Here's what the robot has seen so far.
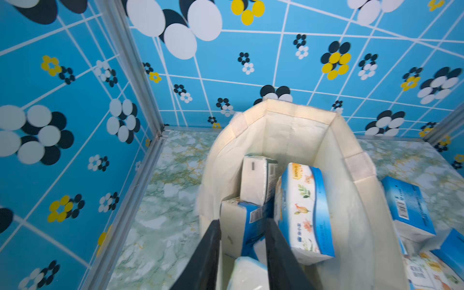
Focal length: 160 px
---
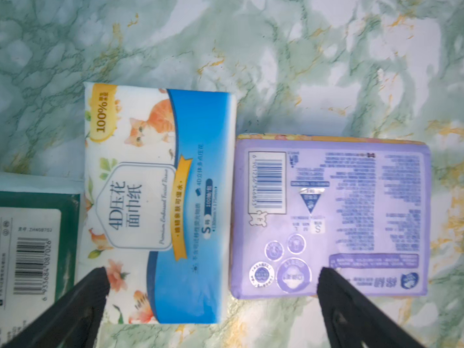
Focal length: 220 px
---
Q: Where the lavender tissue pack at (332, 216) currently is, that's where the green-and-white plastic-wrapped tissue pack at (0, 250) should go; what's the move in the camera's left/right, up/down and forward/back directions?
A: Right by 204 millimetres, up by 17 millimetres, forward by 9 millimetres.
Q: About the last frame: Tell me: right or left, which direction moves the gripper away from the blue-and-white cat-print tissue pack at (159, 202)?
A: Right.
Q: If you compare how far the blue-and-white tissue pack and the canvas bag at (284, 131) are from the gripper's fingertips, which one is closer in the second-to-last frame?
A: The blue-and-white tissue pack.
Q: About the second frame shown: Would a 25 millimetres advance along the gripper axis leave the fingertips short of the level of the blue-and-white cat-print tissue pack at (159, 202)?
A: Yes.
